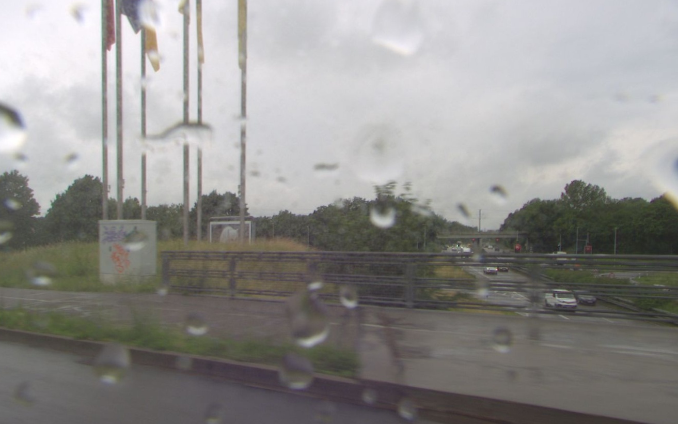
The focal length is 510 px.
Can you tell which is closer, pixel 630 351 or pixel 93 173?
pixel 630 351

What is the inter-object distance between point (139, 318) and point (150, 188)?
25837 mm

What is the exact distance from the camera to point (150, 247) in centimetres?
1555

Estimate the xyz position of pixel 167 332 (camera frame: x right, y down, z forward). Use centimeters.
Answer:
(-251, 168, 711)

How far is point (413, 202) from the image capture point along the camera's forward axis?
13.7 metres

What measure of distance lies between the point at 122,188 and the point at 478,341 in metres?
22.5

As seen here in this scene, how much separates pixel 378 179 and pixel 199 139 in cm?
2234

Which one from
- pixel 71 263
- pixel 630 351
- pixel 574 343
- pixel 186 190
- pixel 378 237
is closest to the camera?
pixel 630 351

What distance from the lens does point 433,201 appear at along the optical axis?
13840 millimetres

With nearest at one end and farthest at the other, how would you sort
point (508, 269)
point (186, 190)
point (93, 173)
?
point (508, 269) < point (186, 190) < point (93, 173)

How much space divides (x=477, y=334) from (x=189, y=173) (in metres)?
20.3

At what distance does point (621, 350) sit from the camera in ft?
21.0

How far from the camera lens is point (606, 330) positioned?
25.7 ft

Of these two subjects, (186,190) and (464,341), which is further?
(186,190)

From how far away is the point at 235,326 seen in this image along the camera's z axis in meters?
8.13

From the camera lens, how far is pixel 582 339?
280 inches

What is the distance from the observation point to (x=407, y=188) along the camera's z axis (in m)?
13.7

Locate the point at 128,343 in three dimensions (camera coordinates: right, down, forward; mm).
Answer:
(-3056, 1821, 7043)

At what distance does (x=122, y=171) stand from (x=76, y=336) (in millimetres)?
19476

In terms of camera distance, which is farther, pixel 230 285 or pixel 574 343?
pixel 230 285

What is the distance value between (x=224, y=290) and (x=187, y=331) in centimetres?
482

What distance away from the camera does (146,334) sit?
23.0ft

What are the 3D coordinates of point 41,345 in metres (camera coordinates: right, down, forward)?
(-4.63, 1.98, 7.42)
